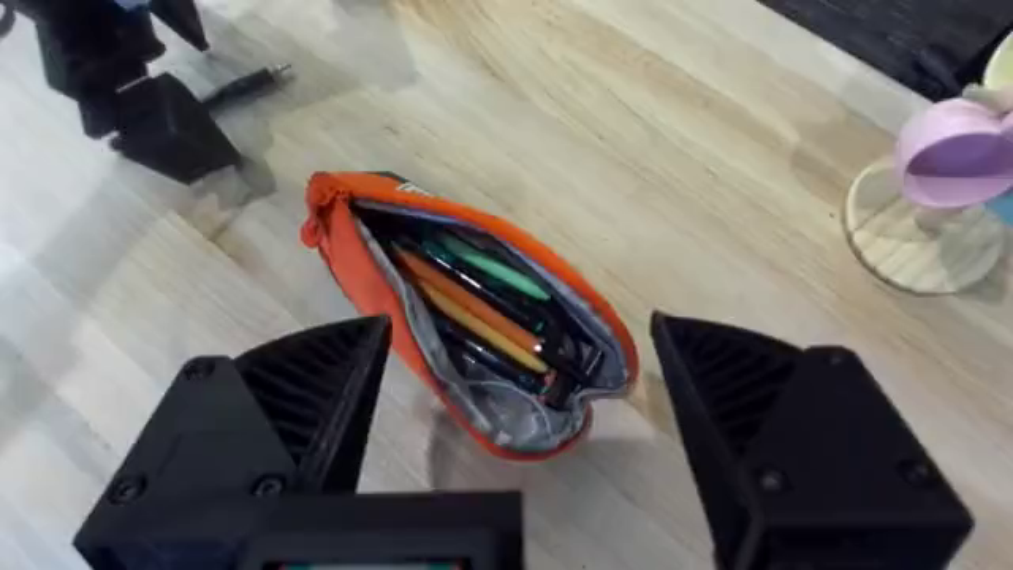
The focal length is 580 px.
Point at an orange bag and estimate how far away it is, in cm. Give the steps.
Pixel: (526, 429)
Opposite edges: (343, 172), (589, 419)
Span in pixels = √((589 - 343)² + (419 - 172)²) = 349 px
Physical span ≈ 20.3 cm
Distance from the camera = focal length × physical span / span in pixels = 580 × 20.3 / 349 = 33.7 cm
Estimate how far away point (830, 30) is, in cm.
149.9
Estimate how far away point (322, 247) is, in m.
0.34
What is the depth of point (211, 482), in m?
0.11
